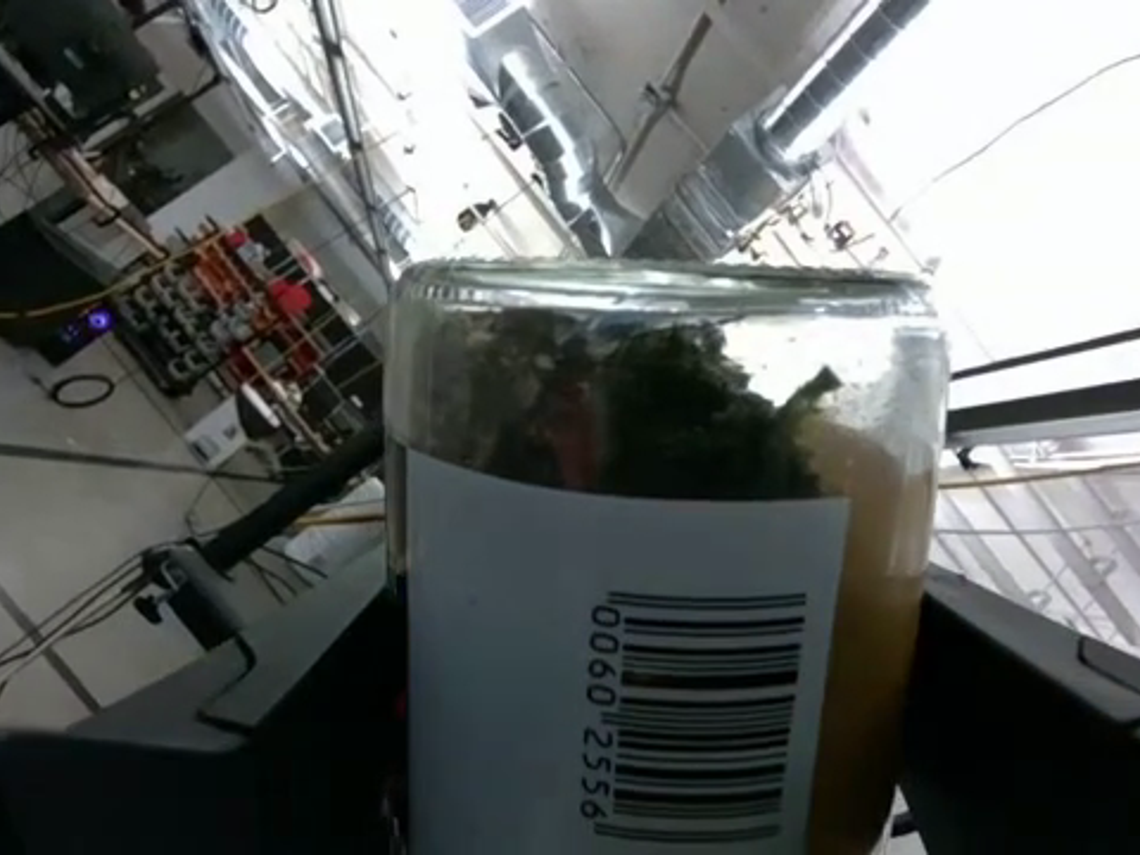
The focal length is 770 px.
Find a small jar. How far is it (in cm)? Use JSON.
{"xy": [666, 419], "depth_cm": 6.5}
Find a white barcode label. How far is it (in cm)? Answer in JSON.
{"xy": [623, 616], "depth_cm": 6.8}
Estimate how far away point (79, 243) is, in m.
3.822
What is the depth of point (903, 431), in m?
0.070
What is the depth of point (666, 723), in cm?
6.9
